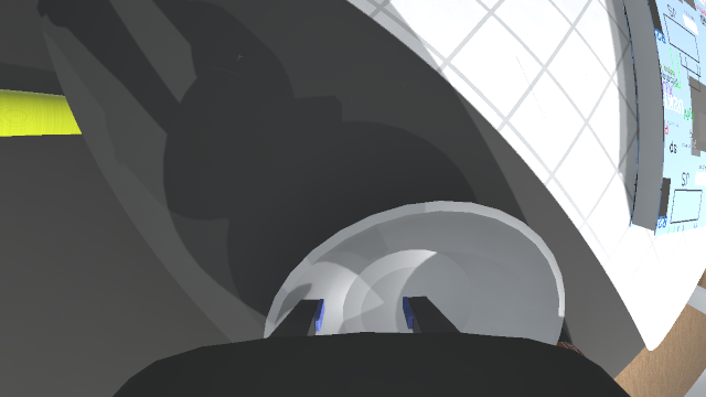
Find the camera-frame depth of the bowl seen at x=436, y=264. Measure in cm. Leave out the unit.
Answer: 12.9
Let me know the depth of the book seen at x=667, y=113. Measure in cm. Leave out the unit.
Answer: 9.9
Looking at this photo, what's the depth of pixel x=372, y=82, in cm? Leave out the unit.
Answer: 12.0
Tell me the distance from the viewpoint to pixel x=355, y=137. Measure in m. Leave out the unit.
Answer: 0.124
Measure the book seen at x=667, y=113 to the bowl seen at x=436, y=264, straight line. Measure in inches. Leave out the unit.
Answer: 6.4
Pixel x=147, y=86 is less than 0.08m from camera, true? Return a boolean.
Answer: False
